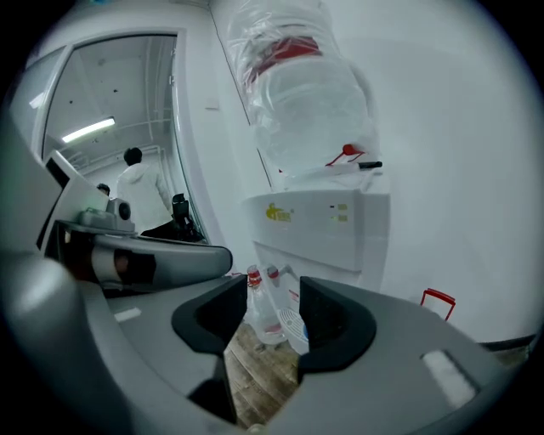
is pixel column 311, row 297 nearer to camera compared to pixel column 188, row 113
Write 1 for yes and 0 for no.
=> 1
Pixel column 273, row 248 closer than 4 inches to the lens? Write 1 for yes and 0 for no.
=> 0
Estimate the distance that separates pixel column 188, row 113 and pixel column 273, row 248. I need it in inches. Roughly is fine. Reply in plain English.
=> approx 33 inches
